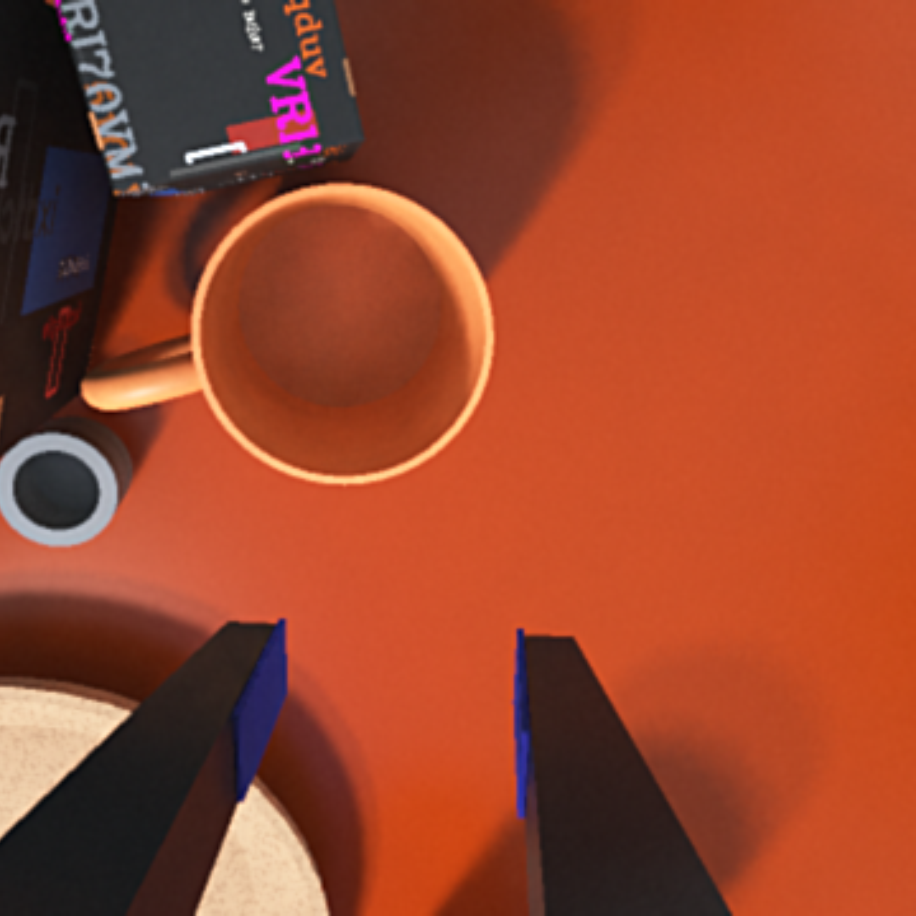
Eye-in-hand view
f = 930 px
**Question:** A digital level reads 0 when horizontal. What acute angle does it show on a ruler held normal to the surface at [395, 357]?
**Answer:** 90°

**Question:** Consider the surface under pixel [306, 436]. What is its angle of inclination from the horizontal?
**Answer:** 88°

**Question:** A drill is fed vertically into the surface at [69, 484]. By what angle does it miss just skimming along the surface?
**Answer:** 90°

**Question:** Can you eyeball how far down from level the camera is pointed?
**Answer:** 72°

